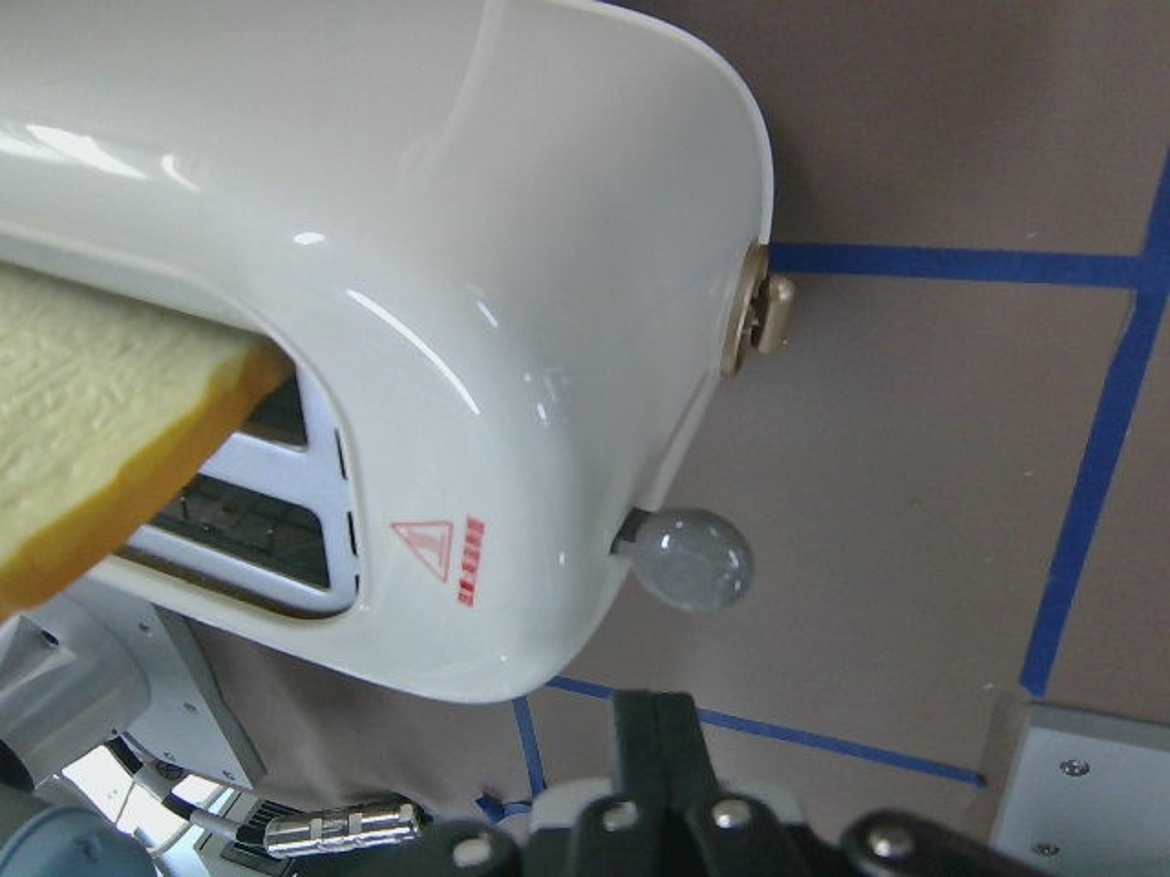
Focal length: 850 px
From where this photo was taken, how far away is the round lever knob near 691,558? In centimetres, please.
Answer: About 16.1 cm
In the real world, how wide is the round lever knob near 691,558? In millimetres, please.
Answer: About 23 mm
